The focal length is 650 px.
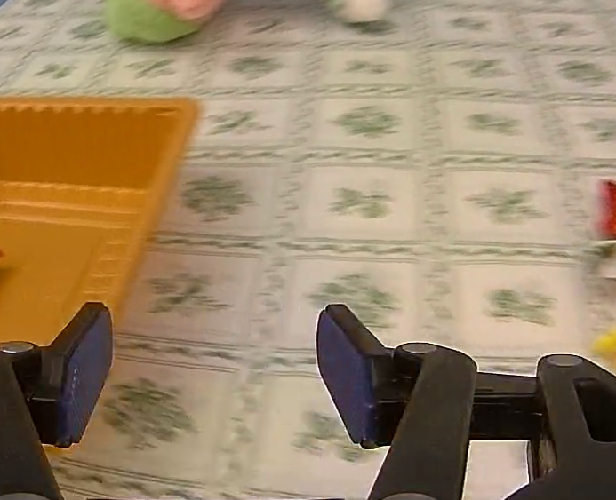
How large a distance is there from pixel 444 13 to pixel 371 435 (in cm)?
62.0

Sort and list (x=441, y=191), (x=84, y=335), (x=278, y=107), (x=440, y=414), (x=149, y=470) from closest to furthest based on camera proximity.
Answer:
(x=440, y=414)
(x=84, y=335)
(x=149, y=470)
(x=441, y=191)
(x=278, y=107)

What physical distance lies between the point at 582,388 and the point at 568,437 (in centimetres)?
1.4

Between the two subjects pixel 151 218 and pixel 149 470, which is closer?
pixel 149 470

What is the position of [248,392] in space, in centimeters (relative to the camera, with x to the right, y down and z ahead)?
(-3.1, 7.7, 35.3)

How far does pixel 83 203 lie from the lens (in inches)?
18.29

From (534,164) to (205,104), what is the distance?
0.271 meters

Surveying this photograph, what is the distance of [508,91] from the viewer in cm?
53.5

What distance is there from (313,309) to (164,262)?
104mm

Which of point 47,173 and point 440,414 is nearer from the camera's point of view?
point 440,414

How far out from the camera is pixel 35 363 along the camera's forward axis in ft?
0.308

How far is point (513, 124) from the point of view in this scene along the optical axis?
1.644 ft

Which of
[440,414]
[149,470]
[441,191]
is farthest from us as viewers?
[441,191]

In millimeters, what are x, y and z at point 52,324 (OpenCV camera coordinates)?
(-154, 49, 385)

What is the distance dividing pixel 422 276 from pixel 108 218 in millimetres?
219

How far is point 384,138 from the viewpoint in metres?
0.495

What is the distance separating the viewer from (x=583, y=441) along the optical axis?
0.072m

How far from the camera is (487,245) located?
16.50 inches

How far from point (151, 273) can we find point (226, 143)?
137 mm

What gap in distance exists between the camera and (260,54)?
1.970ft

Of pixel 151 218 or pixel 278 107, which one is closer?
pixel 151 218

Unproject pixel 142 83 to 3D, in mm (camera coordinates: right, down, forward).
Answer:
(-149, -150, 576)

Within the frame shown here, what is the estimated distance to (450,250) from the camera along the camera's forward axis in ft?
1.368
